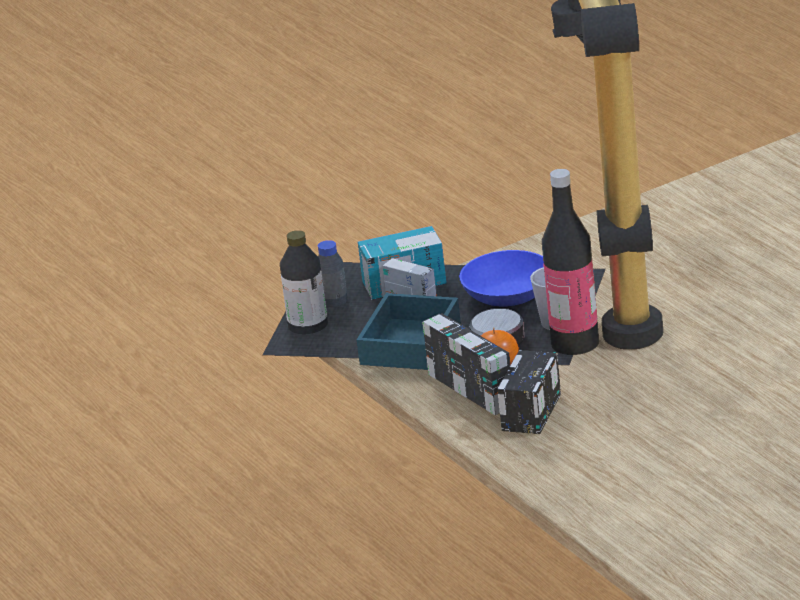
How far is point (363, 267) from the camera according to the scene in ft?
17.587

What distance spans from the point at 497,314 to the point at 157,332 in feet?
4.985

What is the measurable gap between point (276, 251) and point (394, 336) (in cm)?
161.4

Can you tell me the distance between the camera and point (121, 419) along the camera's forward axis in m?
6.284

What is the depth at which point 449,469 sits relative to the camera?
6.004 m

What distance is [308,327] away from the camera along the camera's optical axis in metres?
5.264

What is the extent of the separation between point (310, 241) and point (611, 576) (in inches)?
91.96

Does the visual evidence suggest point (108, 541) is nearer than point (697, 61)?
Yes

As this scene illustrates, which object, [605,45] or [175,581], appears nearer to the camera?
[605,45]

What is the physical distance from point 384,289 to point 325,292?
0.319ft

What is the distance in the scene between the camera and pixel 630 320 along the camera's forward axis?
5114mm

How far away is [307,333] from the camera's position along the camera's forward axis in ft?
17.288

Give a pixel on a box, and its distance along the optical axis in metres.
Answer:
(408, 278), 5.272 metres

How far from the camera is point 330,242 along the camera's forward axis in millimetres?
5313

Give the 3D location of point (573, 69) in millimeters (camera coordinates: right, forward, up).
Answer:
(394, 7430, 523)

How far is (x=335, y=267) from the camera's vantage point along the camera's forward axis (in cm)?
530.6

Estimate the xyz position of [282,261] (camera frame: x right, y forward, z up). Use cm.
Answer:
(-18.8, 523.3, 6.2)

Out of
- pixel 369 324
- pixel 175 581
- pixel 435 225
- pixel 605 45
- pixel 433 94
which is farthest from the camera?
pixel 433 94
